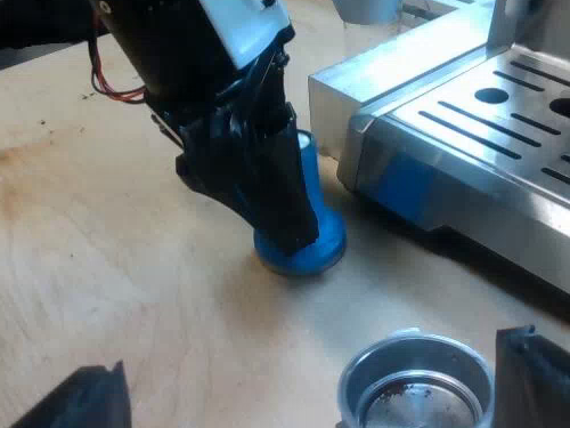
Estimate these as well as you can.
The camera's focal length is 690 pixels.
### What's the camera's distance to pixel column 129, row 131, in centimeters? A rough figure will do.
about 51 cm

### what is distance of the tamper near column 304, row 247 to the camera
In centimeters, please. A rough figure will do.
about 36 cm

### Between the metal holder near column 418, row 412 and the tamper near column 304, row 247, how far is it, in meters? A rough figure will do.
about 0.11 m

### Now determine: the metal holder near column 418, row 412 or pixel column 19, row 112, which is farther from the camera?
pixel column 19, row 112

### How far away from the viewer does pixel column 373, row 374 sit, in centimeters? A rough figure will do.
about 28 cm

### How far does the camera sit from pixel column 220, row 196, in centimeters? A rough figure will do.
about 30 cm

